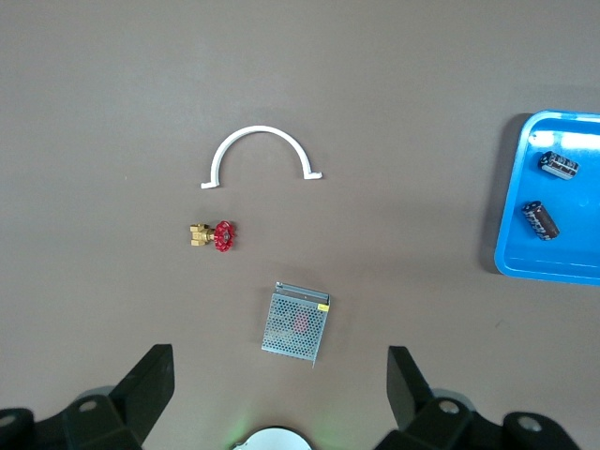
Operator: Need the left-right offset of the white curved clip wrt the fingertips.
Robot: Right 0.020 meters.
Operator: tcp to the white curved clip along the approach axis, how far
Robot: Roughly 0.432 meters.
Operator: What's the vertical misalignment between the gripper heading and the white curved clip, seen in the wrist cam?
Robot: Up 0.110 meters.
